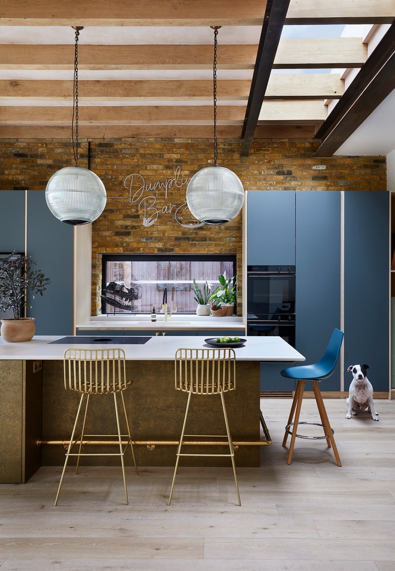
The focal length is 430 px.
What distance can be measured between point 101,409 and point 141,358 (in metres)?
0.68

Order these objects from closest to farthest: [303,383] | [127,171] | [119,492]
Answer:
1. [119,492]
2. [303,383]
3. [127,171]

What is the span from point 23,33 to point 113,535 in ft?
11.9

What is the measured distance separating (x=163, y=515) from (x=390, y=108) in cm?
379

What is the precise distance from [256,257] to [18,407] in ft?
9.90

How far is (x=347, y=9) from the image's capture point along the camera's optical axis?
9.21 ft

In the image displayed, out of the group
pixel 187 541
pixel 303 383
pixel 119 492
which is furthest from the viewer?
pixel 303 383

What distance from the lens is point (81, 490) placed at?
9.13ft

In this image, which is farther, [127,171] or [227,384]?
[127,171]

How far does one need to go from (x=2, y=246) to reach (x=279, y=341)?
10.8 feet

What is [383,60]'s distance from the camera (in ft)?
10.7

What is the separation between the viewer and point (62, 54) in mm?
3594

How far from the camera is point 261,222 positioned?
195 inches

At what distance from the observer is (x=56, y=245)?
4.89 meters

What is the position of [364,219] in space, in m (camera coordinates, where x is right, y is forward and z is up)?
(1.90, 4.92, 0.75)

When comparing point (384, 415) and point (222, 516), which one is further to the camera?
point (384, 415)

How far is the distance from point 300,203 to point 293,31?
192 cm

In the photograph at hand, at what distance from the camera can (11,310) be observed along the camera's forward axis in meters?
4.76

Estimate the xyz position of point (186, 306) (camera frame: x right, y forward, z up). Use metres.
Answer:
(-0.14, 5.68, -0.27)

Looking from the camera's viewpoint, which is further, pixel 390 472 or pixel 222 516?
pixel 390 472

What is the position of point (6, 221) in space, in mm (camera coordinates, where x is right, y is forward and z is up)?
(-2162, 4898, 729)

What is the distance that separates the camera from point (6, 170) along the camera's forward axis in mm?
5488

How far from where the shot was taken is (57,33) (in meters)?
3.42
